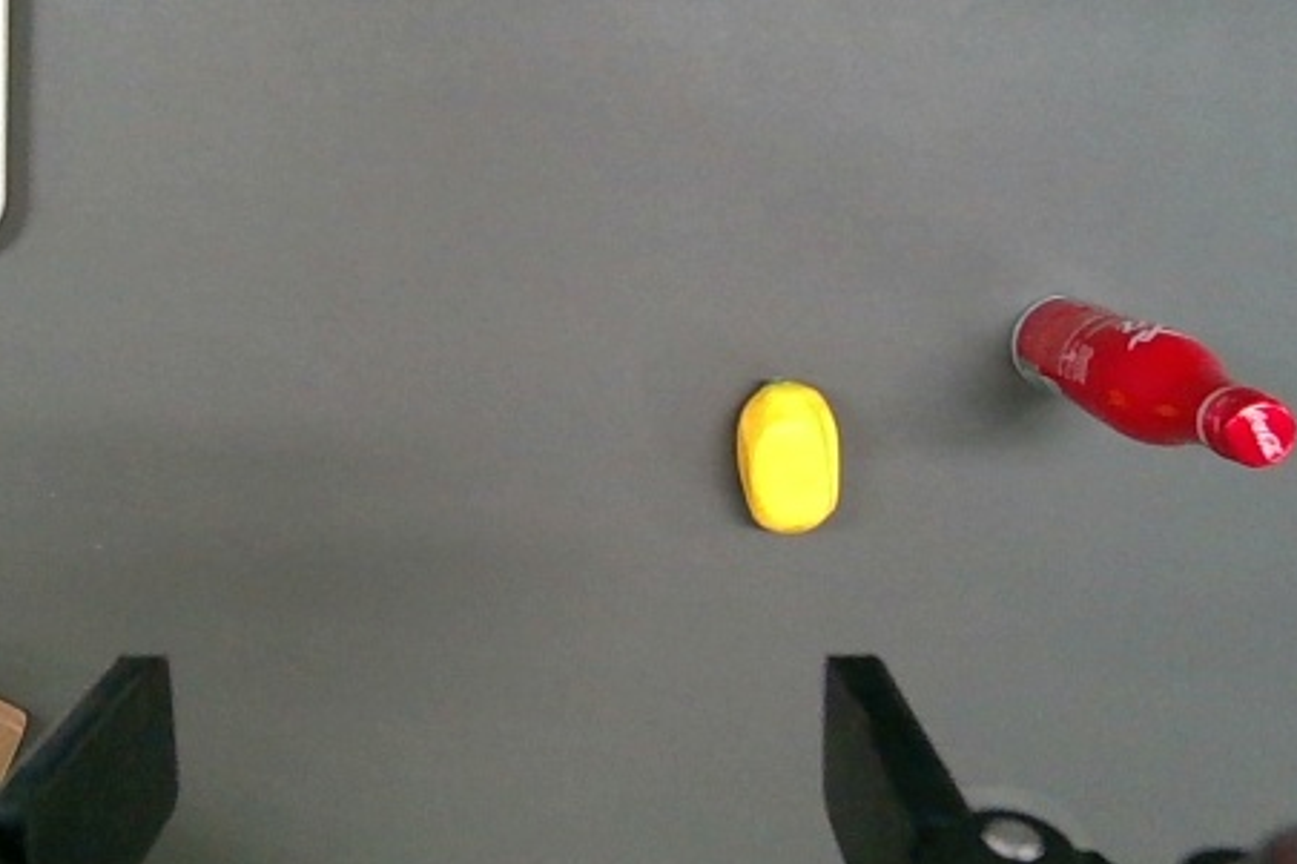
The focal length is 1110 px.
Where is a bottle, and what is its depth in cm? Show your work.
Pixel: (1146, 380)
Opposite edges: (1138, 436), (1173, 330)
Apparent span = sqrt((1173 - 1138)**2 + (436 - 330)**2) = 112 px
True span ~ 4.9 cm
Depth = focal length * true span / apparent span = 1110 * 4.9 / 112 = 48.6 cm
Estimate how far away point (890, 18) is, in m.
0.57
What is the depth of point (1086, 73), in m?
0.57
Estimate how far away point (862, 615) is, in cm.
61.1
